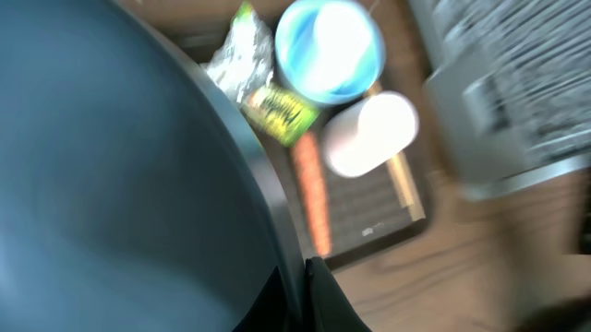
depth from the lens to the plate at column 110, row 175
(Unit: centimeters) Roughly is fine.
The scene depth at the plate at column 110, row 175 is 13 centimeters.
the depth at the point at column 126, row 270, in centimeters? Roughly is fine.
The camera is separated from the point at column 126, row 270 by 14 centimeters.
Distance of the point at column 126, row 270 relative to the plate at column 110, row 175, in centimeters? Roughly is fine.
The straight-line distance between the plate at column 110, row 175 and the point at column 126, row 270 is 5 centimeters.
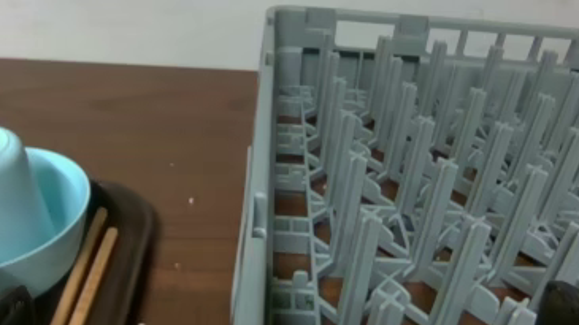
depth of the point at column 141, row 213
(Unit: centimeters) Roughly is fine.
The scene depth at the point at column 141, row 213 is 37 centimeters.
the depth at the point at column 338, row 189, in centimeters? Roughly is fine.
The camera is separated from the point at column 338, row 189 by 35 centimeters.
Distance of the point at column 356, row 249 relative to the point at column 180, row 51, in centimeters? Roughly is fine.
The straight-line distance between the point at column 180, row 51 and the point at column 356, row 249 is 41 centimeters.
